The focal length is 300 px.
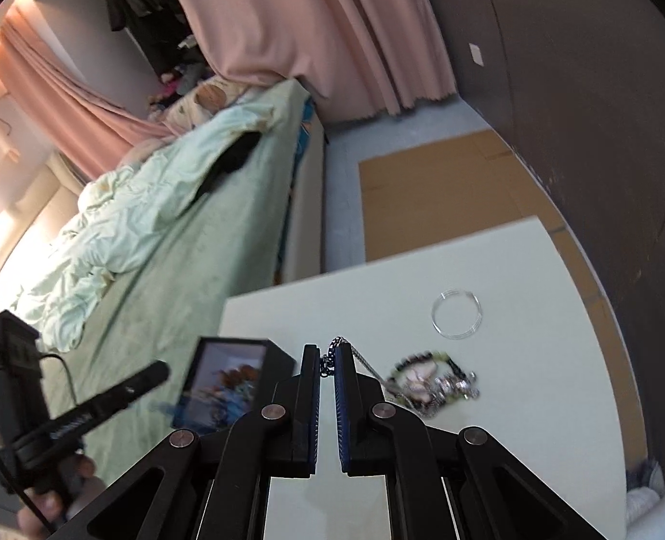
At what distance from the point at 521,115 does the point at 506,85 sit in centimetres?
12.7

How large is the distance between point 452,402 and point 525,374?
7.1 cm

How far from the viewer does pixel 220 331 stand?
0.39 metres

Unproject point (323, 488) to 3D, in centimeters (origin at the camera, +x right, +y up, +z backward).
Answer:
(-0.7, -19.8, -21.6)

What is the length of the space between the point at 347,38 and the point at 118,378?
1588mm

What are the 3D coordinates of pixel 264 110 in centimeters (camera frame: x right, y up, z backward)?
(-19.9, 47.7, -77.6)

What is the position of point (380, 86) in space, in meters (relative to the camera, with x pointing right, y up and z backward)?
(0.251, 0.940, -1.305)

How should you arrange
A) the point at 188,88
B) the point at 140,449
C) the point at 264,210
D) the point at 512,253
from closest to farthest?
the point at 512,253 < the point at 140,449 < the point at 264,210 < the point at 188,88

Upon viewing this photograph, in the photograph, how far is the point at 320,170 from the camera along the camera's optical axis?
1177 millimetres

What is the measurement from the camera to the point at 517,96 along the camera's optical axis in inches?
29.09

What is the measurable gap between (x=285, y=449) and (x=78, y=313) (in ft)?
3.27

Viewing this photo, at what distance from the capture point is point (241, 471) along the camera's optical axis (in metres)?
0.05

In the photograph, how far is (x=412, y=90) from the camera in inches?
52.64

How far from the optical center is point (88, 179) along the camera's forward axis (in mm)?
1663

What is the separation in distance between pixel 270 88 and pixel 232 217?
106.5 centimetres

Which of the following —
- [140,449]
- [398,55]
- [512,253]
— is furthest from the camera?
[398,55]

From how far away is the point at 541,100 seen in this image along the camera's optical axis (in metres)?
0.60

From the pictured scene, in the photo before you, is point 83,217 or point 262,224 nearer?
point 262,224

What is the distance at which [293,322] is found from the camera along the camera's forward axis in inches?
13.83

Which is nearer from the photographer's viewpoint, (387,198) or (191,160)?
(191,160)

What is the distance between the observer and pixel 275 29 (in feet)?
3.54

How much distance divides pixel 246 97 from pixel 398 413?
1664 mm

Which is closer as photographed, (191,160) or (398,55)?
(191,160)
